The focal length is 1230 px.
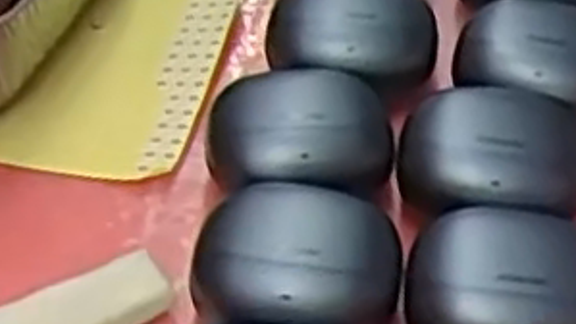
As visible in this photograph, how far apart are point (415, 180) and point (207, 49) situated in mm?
99

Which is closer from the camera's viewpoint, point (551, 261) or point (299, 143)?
point (551, 261)

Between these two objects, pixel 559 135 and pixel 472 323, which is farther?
pixel 559 135

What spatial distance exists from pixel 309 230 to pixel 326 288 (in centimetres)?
1.9

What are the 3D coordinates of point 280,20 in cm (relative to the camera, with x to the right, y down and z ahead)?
(-0.3, -4.9, 42.3)

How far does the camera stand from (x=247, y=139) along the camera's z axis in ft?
1.20

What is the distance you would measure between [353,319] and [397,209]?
0.07m

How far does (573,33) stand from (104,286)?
17.6 cm

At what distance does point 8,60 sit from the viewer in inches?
15.38

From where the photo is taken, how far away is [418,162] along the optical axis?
373 millimetres

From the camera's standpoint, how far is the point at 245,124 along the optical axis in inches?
14.61

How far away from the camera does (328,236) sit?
1.093ft

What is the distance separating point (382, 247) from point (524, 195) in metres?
0.05

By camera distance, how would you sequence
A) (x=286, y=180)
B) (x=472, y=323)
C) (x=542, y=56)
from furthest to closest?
(x=542, y=56) > (x=286, y=180) > (x=472, y=323)

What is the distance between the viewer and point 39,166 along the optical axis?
0.39 meters

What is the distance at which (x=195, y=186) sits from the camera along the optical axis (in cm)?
38.8

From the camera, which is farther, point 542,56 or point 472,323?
point 542,56

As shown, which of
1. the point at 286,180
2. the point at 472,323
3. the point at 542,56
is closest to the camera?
the point at 472,323

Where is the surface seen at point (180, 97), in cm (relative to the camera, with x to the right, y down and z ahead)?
(-3.6, -2.2, 41.4)

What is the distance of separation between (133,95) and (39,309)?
0.10m

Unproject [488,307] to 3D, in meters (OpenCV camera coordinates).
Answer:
(0.053, 0.038, 0.322)

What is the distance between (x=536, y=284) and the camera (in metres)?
0.32

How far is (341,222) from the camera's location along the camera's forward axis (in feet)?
1.11
